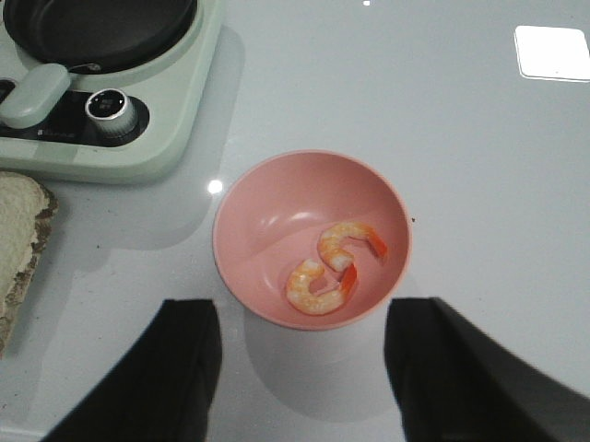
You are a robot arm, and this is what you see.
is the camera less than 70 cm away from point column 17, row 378 yes
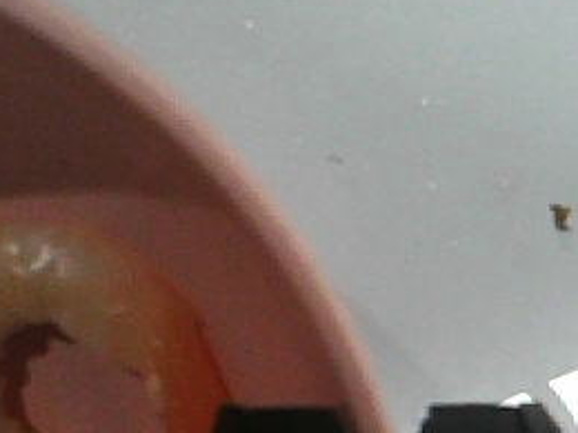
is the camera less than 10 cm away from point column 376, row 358 no
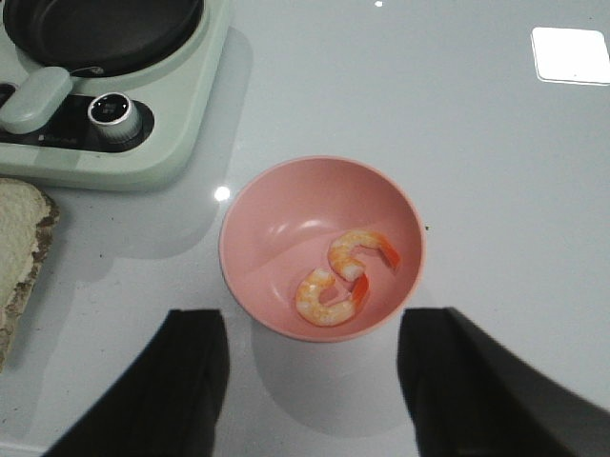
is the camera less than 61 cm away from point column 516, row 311 yes
